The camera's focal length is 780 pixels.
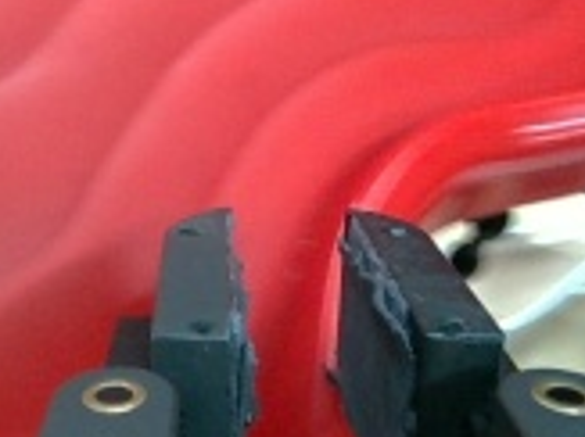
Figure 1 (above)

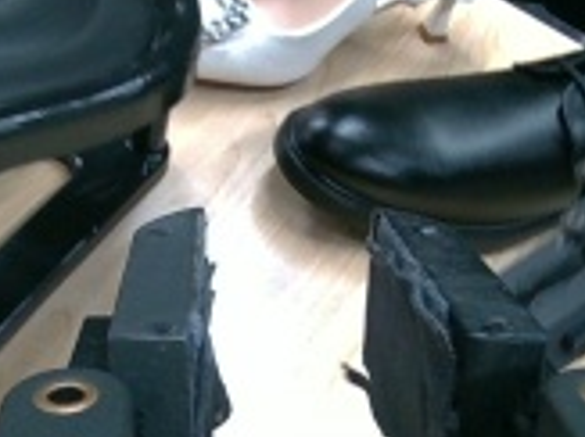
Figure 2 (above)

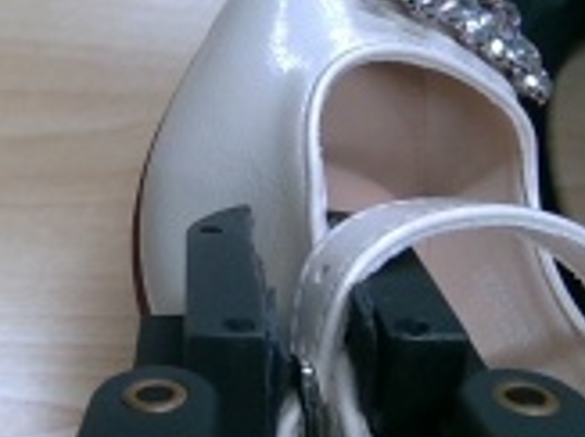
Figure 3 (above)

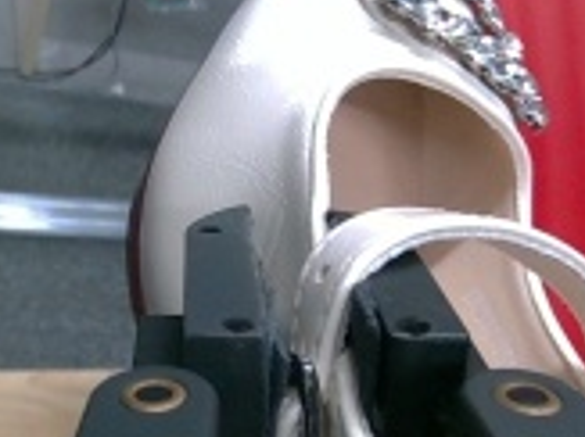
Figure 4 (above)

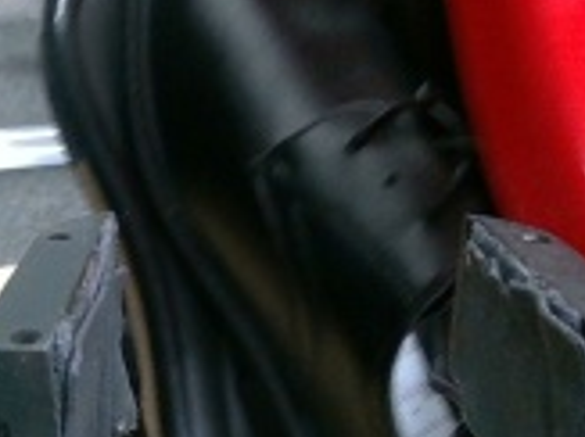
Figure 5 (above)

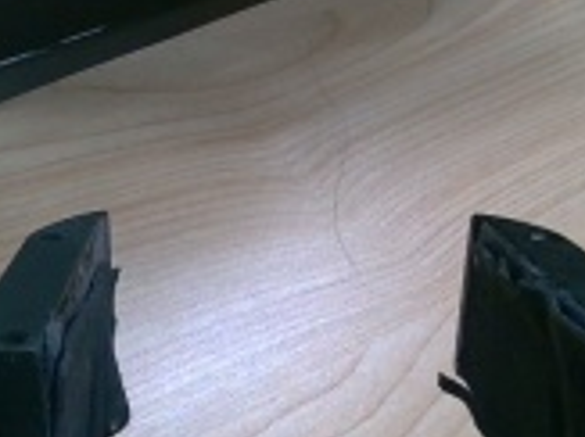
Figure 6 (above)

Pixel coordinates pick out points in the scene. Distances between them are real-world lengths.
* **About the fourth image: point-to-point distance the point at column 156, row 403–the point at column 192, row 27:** 202.0 centimeters
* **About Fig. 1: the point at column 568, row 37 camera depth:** 19.9 centimeters
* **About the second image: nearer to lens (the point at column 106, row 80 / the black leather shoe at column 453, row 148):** the point at column 106, row 80
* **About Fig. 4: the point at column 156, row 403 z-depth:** 7.2 centimeters
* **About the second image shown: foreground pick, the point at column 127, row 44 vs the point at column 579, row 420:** the point at column 579, row 420
